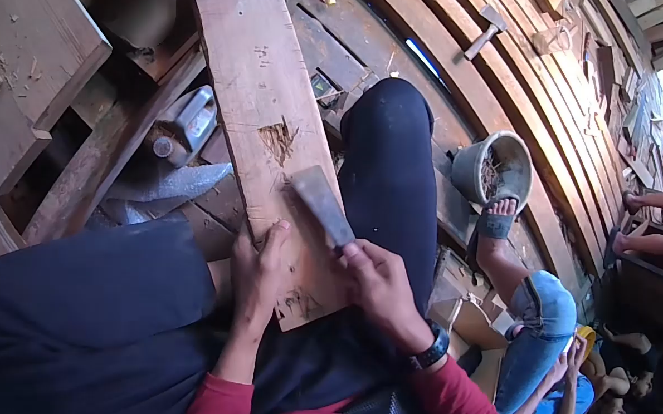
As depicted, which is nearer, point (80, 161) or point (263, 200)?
point (263, 200)

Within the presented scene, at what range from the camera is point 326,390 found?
0.388 meters

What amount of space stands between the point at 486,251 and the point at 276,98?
87.5cm

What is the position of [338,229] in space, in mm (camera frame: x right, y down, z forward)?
(8, 25, 393)

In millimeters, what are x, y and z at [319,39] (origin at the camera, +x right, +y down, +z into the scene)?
(-22, -506, 953)

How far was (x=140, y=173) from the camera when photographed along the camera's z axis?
79.8 cm

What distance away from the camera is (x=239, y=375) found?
353 millimetres

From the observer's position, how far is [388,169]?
43.6 centimetres

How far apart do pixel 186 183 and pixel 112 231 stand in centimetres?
54.1

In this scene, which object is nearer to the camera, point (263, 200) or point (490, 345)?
point (263, 200)

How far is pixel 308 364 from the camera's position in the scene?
0.404 metres

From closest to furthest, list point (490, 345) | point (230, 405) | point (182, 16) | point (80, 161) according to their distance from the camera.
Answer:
1. point (230, 405)
2. point (182, 16)
3. point (80, 161)
4. point (490, 345)

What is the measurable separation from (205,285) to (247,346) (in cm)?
9.1

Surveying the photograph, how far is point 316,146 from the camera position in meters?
0.407

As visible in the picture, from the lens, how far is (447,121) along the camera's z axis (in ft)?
3.753

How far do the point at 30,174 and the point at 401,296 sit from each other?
1.025 m

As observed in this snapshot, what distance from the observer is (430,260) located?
473 millimetres

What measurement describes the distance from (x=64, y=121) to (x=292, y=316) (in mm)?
851

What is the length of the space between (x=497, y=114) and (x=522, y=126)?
136 mm

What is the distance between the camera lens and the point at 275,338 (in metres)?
0.416

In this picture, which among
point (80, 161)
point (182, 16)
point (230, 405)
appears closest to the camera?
point (230, 405)

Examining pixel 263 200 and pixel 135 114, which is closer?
pixel 263 200

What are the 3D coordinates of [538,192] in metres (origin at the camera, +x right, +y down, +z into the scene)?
(0.857, -0.052, 1.227)
